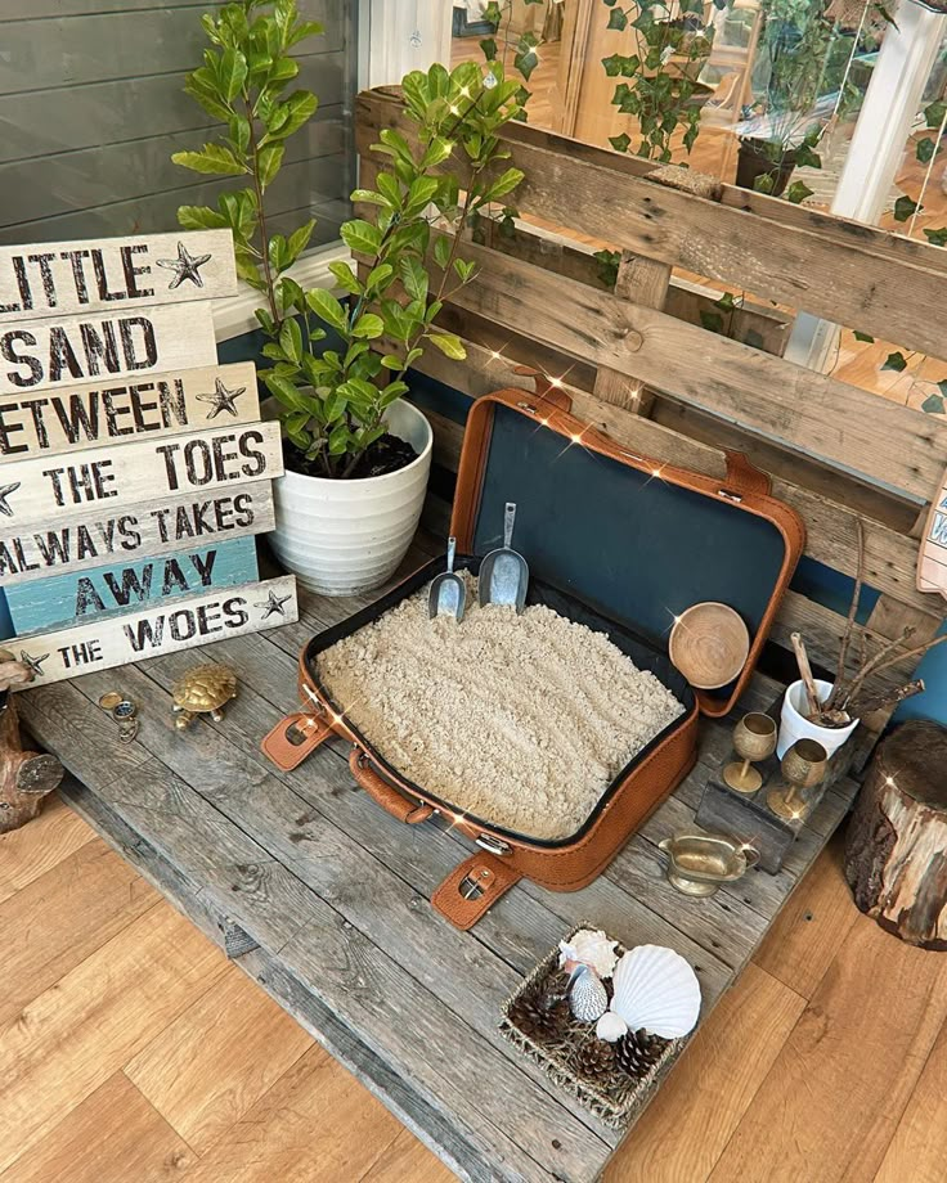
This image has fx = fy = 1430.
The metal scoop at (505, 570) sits 2.30m from the camera.
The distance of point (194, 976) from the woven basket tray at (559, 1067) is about 0.55m.
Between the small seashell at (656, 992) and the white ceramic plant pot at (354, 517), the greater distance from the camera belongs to the white ceramic plant pot.
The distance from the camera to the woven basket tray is 1.76m.
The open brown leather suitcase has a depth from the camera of 2.27m.
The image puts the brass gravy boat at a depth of 1.96m.
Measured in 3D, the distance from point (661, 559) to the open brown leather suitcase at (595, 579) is 0.13m.
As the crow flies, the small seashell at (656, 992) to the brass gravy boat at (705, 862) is 0.23m.
